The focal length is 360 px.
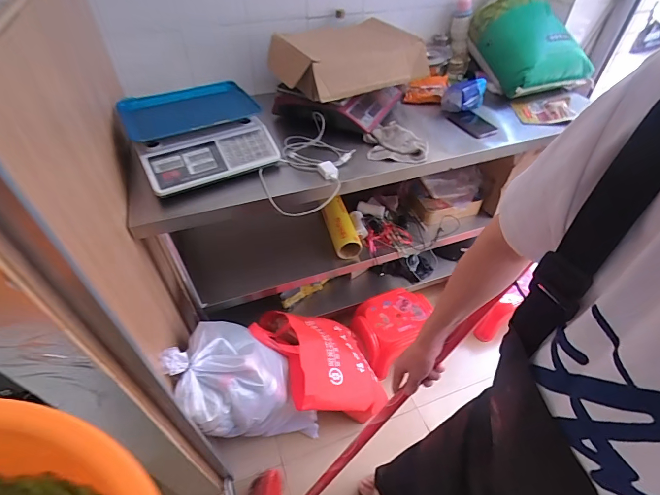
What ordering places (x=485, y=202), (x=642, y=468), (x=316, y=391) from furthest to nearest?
(x=485, y=202), (x=316, y=391), (x=642, y=468)

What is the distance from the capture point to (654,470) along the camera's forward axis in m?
0.165

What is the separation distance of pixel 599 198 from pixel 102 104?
96.8 centimetres

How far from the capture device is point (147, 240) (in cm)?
86.3

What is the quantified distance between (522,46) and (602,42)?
521mm

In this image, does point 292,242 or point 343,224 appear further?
point 292,242

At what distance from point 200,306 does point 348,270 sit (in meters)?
0.497

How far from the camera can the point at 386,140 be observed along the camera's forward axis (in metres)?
0.982

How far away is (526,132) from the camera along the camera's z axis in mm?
1067

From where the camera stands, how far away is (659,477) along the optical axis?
16.3 cm

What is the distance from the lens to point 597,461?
0.185 metres

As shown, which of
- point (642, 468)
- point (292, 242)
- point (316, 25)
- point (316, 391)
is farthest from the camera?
point (292, 242)

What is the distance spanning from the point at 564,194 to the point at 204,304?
3.505ft

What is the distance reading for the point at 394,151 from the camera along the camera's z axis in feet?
3.190

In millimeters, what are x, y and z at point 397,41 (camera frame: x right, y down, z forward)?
(183, -558, 968)

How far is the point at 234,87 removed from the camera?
1.057m

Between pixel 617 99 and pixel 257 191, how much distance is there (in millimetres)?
808

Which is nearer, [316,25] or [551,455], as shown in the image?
[551,455]

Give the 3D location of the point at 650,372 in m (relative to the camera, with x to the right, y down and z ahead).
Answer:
(0.149, 0.058, 0.167)

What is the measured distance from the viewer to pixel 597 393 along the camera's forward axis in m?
0.186

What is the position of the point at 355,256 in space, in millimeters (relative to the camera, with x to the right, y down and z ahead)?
(90, 30, 1238)

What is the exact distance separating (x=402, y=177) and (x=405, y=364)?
541mm
